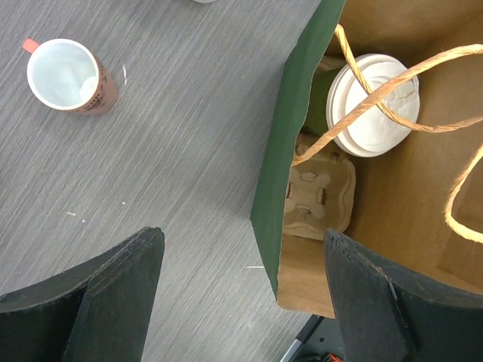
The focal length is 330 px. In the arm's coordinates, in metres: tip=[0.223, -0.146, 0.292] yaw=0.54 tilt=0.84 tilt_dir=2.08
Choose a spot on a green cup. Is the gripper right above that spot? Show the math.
Green cup: at (315, 123)
Spot straight below the gripper: (237, 199)
Offset right in the picture ≈ 0.080 m
Offset up in the picture ≈ 0.083 m
Picture right, in the arm's axes = (cos(yaw), sin(yaw)) = (cos(0.54), sin(0.54)) = (0.858, 0.514)
Picture up, in the arm's axes = (-sin(yaw), cos(yaw)) = (-0.514, 0.858)
Move = offset right · picture right + offset up · picture up = 0.080 · (0.858, 0.514) + 0.083 · (-0.514, 0.858) = (0.026, 0.112) m
Target = tip + move = (0.223, -0.146) + (0.026, 0.112) = (0.249, -0.034) m
Length of the move = √(0.026² + 0.112²) = 0.115 m
Lined up (within 0.02 m)? 0.115 ≥ 0.02, so no
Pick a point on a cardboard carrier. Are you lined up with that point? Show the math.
Cardboard carrier: at (404, 185)
Spot straight below the gripper: (237, 199)
Offset right in the picture ≈ 0.142 m
Offset up in the picture ≈ 0.020 m
Picture right, in the arm's axes = (cos(yaw), sin(yaw)) = (cos(0.54), sin(0.54)) = (0.858, 0.514)
Picture up, in the arm's axes = (-sin(yaw), cos(yaw)) = (-0.514, 0.858)
Move = offset right · picture right + offset up · picture up = 0.142 · (0.858, 0.514) + 0.020 · (-0.514, 0.858) = (0.112, 0.090) m
Target = tip + move = (0.223, -0.146) + (0.112, 0.090) = (0.335, -0.056) m
Length of the move = √(0.112² + 0.090²) = 0.144 m
Lined up (within 0.02 m)? 0.144 ≥ 0.02, so no
